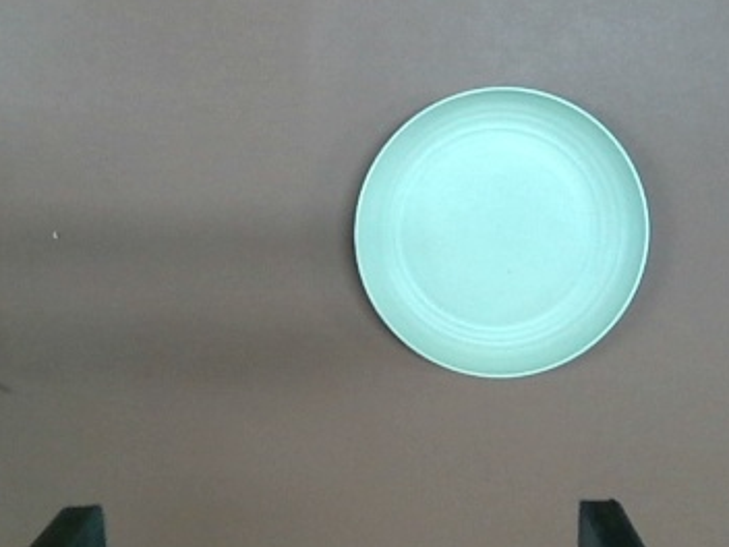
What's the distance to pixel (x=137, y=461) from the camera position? About 691 mm.
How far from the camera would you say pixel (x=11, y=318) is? About 676 mm.
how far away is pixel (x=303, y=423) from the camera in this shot About 674 mm.
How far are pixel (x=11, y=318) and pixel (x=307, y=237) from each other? About 257 mm.
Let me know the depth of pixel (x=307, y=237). About 644 mm.
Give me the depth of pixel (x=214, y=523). About 697 mm.
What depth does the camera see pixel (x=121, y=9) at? About 620 mm.
